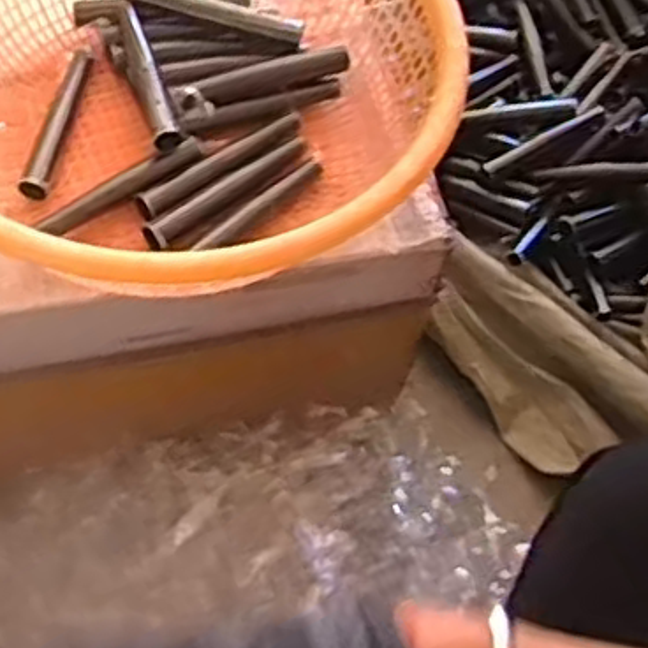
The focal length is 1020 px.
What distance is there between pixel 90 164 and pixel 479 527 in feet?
1.574

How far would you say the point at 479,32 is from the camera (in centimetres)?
115.5

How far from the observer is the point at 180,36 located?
81.4 centimetres

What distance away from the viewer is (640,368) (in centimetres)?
100.3

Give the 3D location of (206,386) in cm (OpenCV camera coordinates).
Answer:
(-10.7, 5.7, 92.0)

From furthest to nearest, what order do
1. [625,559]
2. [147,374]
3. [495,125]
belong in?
[495,125]
[147,374]
[625,559]

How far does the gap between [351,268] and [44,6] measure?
13.44 inches

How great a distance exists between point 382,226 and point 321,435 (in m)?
0.218

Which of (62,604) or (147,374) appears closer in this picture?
(62,604)

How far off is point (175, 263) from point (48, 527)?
1.132 ft

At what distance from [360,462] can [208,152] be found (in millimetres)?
316

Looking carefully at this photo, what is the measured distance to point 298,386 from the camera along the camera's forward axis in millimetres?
934

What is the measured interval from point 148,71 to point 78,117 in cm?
7.0

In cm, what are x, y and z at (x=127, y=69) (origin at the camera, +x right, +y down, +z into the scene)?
(-15.8, -20.5, 80.1)

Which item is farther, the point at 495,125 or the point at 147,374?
the point at 495,125

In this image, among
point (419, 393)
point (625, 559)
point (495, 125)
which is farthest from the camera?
point (495, 125)

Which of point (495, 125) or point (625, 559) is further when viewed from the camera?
point (495, 125)

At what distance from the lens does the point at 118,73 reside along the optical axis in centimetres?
80.4

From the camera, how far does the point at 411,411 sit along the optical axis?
1.016m

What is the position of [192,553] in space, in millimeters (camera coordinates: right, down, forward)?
(-107, 187, 823)

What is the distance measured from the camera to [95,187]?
2.404 feet

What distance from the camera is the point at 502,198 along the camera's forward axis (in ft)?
3.605

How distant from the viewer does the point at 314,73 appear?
78.9 centimetres
